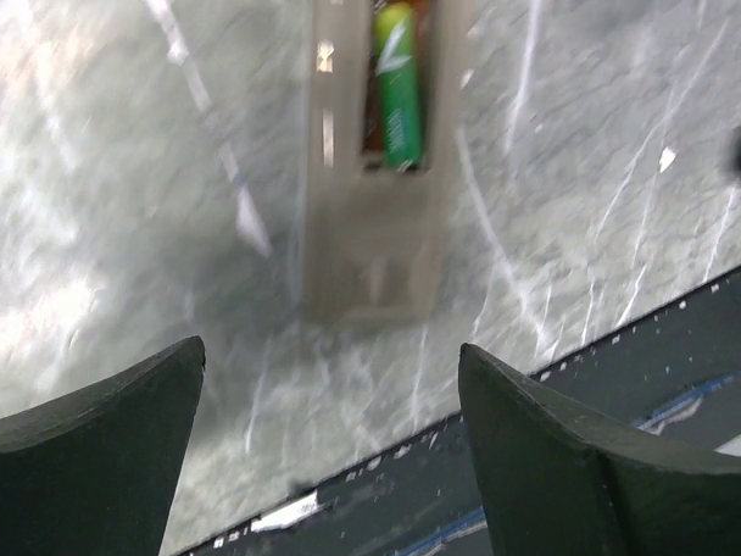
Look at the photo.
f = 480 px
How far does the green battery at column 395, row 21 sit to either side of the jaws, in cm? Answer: Right 1.8cm
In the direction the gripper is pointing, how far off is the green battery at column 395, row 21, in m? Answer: 0.061m
